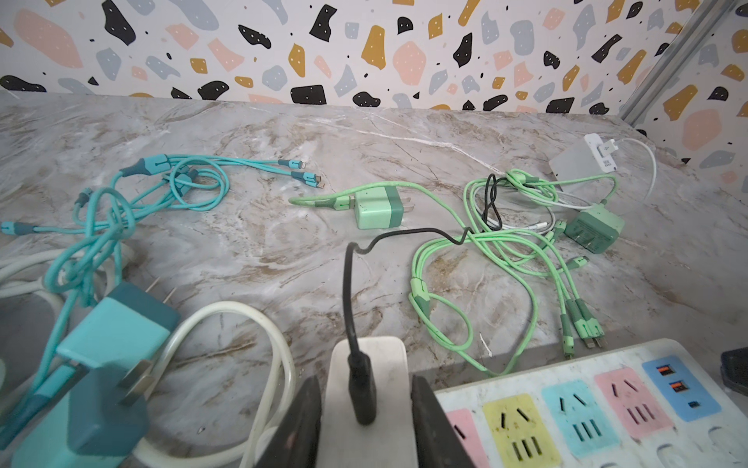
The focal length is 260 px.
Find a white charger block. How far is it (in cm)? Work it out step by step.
Pixel: (580, 161)
Endpoints: (580, 139), (587, 176)
Size in the image = √((587 - 580)² + (176 - 139)²) = 38 px
Actual size ≈ 4.5 cm
Depth = focal length · actual size / size in the image = 260 · 4.5 / 38 = 30.8 cm
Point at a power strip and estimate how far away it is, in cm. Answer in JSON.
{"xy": [629, 406], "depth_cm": 16.6}
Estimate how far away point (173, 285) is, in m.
0.21
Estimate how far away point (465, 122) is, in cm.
45.5
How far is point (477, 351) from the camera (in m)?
0.21
